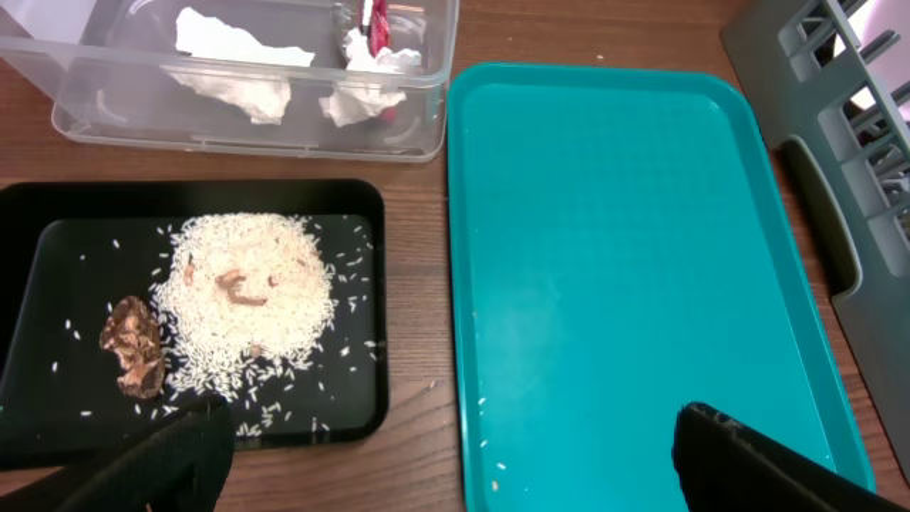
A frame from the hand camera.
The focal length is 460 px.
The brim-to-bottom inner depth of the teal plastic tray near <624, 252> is 1.3 centimetres.
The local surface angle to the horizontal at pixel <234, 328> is 2°.
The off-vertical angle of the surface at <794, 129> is 5°.
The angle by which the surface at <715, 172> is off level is 0°.
